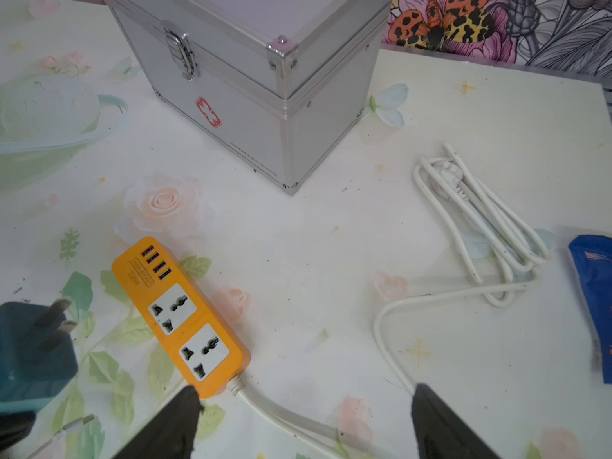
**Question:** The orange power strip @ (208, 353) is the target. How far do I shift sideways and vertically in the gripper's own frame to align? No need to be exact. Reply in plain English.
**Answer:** Move 0.09 metres to the left and 0.09 metres down.

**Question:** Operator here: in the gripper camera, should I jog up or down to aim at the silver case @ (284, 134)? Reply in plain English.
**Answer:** Shift up, then it points at the silver case.

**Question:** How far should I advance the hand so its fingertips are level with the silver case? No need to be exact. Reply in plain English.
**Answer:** Looks like 0.20 metres.

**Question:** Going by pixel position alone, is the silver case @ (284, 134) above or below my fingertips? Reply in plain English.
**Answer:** The silver case @ (284, 134) appears above the fingertips in the photo.

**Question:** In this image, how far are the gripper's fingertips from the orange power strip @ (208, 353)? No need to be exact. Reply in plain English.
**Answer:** My estimate: 0.17 metres.

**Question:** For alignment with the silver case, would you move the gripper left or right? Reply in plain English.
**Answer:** That's left.

